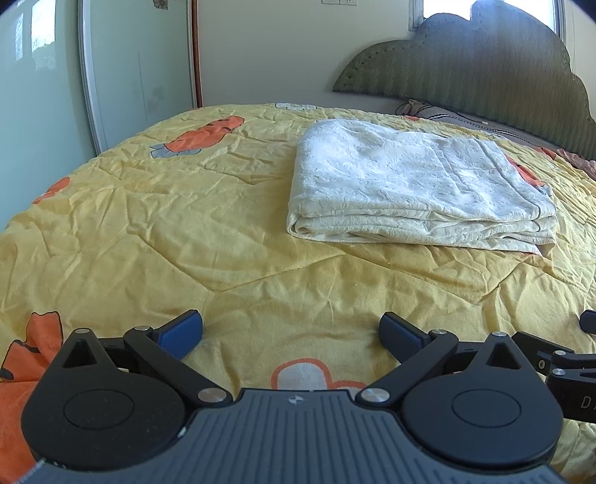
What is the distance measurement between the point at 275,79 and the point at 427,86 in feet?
2.563

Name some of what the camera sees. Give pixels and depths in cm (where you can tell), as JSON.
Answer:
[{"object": "yellow bedspread", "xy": [186, 223], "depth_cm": 21.2}, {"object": "glass-panelled wardrobe door", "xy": [123, 75]}]

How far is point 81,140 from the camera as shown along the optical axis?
2.076 ft

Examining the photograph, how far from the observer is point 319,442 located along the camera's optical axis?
4.7cm

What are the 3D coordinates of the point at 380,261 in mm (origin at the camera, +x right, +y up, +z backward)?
(59, -8, -182)

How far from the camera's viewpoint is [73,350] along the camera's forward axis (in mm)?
68

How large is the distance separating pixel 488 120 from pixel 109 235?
5.540 ft

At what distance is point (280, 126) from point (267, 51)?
1055 millimetres

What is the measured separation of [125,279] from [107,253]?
42mm

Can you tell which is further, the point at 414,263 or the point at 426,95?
the point at 426,95

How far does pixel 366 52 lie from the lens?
1.063 meters

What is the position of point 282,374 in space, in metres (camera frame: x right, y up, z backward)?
(-0.005, -0.058, -0.121)

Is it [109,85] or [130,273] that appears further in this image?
[109,85]

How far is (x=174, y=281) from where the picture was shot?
16.5 centimetres

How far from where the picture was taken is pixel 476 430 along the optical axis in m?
0.041

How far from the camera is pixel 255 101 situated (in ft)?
4.345

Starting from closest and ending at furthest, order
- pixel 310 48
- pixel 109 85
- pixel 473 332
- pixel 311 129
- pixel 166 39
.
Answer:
pixel 473 332 < pixel 311 129 < pixel 109 85 < pixel 166 39 < pixel 310 48

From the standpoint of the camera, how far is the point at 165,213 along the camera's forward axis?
8.81 inches
